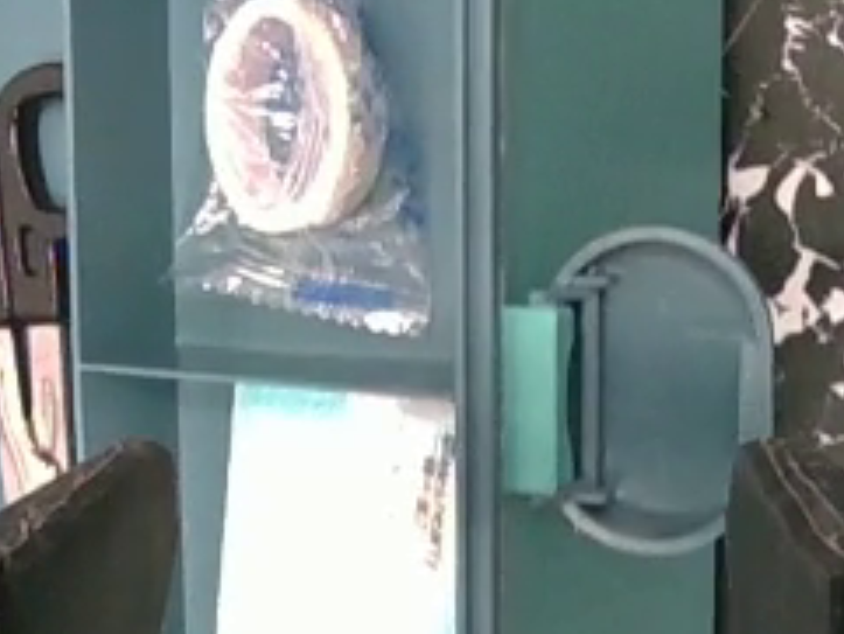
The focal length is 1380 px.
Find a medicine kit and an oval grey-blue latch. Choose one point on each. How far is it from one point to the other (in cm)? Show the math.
Medicine kit: at (197, 64), depth ≈ 24.2 cm
Oval grey-blue latch: at (635, 380), depth ≈ 20.5 cm
Difference in the image plane ≈ 9.1 cm
Depth difference = 24.2 - 20.5 = 3.7 cm
Total distance = √(difference in the image plane² + depth difference²) = √(9.1² + 3.7²) = 9.8 cm
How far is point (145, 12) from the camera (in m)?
0.240
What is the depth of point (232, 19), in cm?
22.3
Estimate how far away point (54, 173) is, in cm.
25.8
